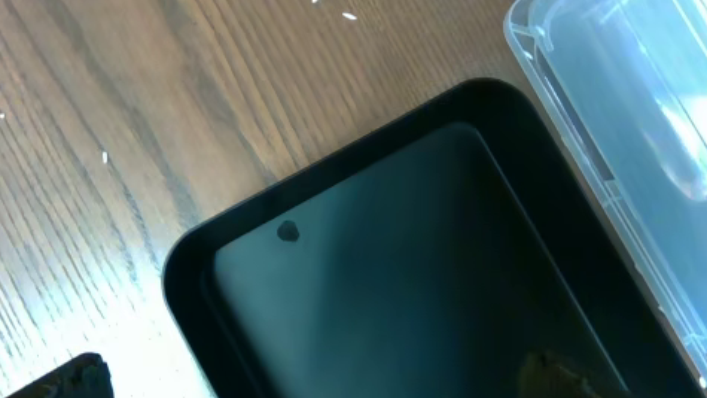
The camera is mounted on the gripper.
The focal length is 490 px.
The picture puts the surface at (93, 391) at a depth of 3.4 in.
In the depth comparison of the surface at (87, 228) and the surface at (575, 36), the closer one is the surface at (87, 228).
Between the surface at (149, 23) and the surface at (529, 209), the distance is 9.0 in.
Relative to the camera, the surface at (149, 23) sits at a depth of 10.0 in.
